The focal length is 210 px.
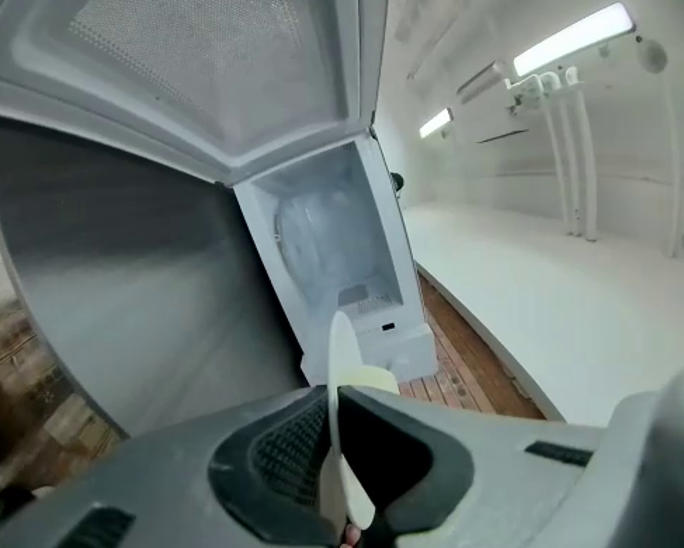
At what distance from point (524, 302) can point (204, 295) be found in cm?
135.3

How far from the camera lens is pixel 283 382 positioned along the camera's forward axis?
312 millimetres

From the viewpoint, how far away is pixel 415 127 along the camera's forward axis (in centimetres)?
397.3

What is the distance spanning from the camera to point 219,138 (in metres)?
0.197

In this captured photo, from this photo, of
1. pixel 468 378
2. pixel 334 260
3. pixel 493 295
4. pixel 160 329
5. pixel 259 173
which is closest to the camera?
pixel 160 329

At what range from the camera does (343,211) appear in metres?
0.577

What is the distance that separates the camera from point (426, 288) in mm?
1667

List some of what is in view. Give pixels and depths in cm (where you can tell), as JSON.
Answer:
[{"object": "plate", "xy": [343, 349]}, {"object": "microwave", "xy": [333, 256], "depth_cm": 61.4}]

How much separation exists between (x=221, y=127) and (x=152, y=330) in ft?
0.695

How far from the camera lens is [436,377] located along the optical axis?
0.913 meters

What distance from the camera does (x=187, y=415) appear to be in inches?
5.29

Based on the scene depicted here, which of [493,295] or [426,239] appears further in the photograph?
[426,239]

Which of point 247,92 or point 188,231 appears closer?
point 247,92

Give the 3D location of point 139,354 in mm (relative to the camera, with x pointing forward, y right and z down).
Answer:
(115, -153, 61)

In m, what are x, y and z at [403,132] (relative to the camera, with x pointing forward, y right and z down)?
(4.040, 1.346, -3.026)

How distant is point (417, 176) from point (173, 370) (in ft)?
16.813

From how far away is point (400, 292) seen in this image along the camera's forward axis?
1.172 ft

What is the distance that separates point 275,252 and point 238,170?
140 millimetres
